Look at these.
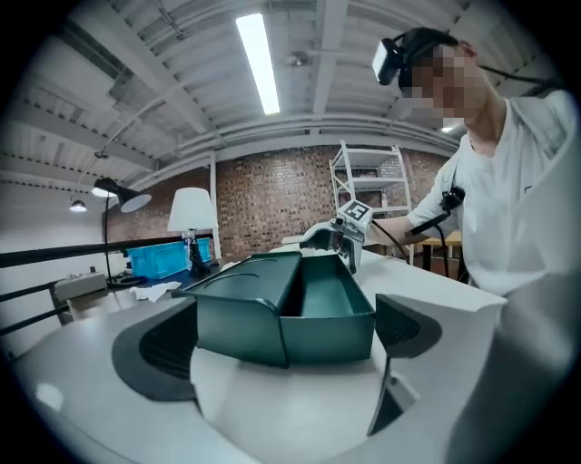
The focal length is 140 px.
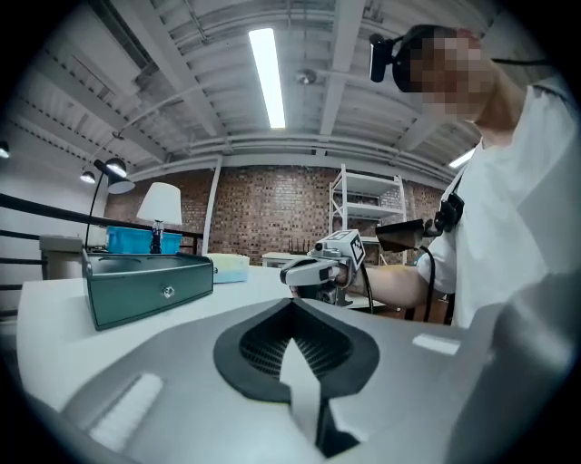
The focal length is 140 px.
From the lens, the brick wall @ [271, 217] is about 2.28m away.
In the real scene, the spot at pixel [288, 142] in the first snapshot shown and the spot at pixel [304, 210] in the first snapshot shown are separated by 1.30m, point to point.
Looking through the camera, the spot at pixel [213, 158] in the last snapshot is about 2.32m away.
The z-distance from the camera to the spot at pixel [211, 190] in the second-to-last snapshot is 2.20m.
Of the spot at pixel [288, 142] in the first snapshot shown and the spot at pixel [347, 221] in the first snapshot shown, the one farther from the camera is the spot at pixel [288, 142] in the first snapshot shown.
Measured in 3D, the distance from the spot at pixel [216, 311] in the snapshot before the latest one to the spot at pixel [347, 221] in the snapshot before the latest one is 0.33m.
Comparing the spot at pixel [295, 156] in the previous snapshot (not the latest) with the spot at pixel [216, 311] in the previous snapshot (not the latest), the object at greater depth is the spot at pixel [295, 156] in the previous snapshot (not the latest).
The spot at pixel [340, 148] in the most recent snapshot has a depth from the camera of 2.03m.
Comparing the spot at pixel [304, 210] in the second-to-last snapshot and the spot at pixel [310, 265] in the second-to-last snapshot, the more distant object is the spot at pixel [304, 210] in the second-to-last snapshot.
